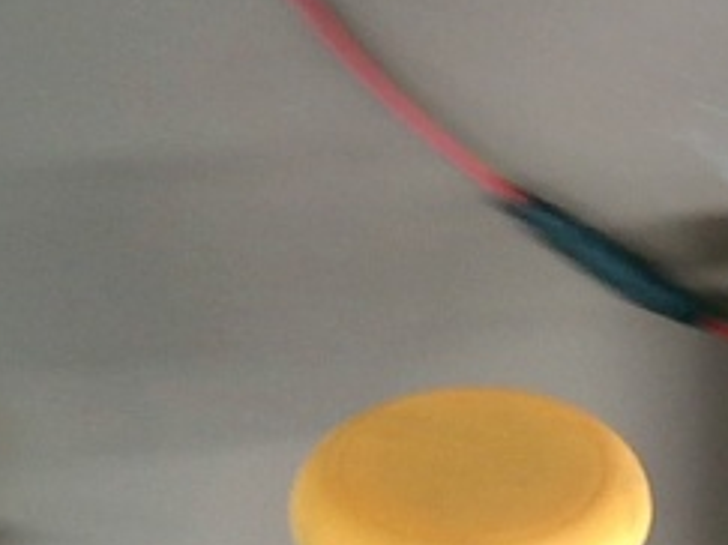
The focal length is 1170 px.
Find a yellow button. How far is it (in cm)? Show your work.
Location: (462, 507)
Edge pixels: (292, 512), (651, 512)
Apparent size = 651 - 292 = 359 px
True size ≈ 4.1 cm
Distance = focal length * true size / apparent size = 1170 * 4.1 / 359 = 13.4 cm
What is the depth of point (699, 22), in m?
0.259
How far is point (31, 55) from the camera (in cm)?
25.2
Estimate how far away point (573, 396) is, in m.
0.306
